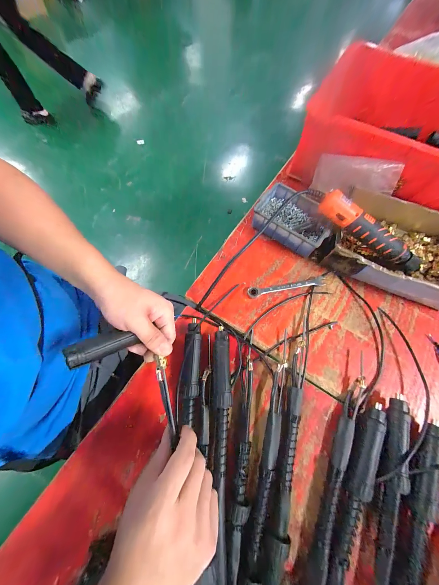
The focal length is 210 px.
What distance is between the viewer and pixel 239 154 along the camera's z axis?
1881 mm

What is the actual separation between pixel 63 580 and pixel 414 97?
1.141 meters

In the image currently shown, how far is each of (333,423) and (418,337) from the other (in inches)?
9.12

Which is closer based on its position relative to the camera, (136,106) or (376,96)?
(376,96)

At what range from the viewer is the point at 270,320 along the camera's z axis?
37.4 centimetres

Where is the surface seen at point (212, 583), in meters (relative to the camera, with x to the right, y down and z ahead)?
(-0.007, 0.295, 0.209)

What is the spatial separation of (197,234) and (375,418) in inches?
52.64

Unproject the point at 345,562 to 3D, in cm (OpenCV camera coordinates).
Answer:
(14.9, 31.9, 24.2)

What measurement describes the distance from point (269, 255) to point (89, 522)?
48.9 cm

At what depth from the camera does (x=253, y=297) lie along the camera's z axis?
1.271ft

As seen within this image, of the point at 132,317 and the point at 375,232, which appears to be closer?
the point at 132,317

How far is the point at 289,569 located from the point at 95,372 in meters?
0.387

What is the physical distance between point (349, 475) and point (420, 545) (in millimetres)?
98

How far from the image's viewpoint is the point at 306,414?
322 millimetres

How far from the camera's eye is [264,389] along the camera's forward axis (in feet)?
1.089

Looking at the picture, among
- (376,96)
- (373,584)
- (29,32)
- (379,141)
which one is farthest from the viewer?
(29,32)

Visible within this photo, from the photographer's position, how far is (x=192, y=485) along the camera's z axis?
20.9cm

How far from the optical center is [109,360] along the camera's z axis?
0.380 meters

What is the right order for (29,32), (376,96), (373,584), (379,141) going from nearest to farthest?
(373,584), (379,141), (376,96), (29,32)

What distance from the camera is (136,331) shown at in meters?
0.256

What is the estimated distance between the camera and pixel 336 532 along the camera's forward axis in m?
0.256

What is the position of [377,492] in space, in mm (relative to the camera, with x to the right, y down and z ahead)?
(209, 265, 272)

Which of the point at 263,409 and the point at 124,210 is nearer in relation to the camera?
the point at 263,409
